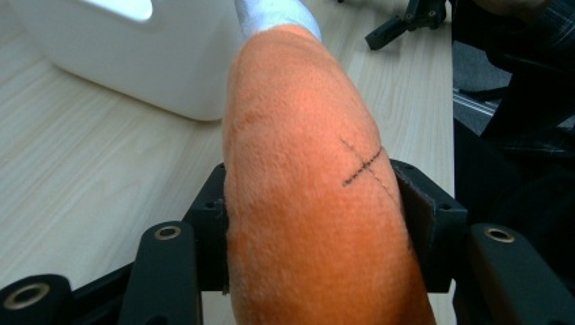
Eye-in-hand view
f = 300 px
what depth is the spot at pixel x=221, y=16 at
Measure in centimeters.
16.2 centimeters.

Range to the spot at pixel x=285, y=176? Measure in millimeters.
70 millimeters.

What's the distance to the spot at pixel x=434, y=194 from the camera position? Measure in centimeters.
7.7 centimeters.

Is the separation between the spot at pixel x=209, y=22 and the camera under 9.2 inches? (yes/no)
Yes.

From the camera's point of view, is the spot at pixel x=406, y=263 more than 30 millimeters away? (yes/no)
Yes.

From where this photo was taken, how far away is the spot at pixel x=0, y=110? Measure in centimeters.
21.4 centimeters.

